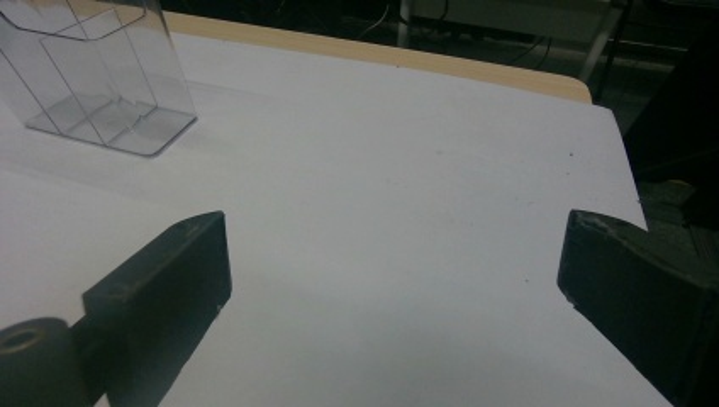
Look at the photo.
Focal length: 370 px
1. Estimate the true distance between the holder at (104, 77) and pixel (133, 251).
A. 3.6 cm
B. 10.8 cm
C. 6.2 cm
B
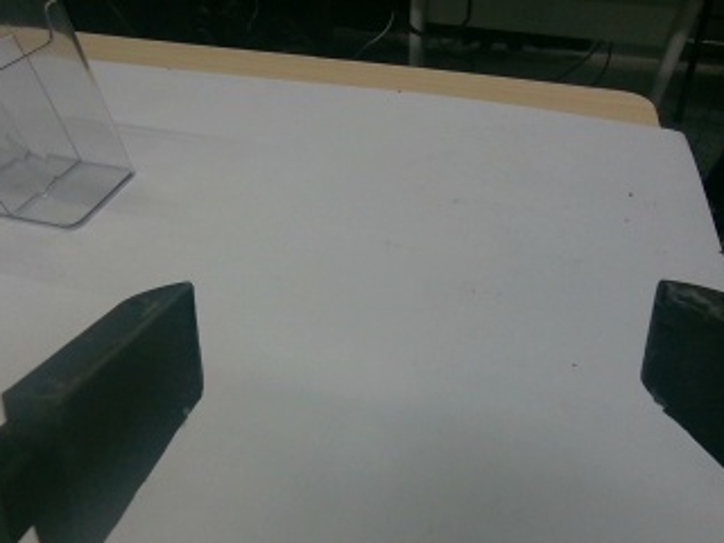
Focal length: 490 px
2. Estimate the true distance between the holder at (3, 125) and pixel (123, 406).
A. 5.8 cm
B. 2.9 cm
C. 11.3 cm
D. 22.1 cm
D
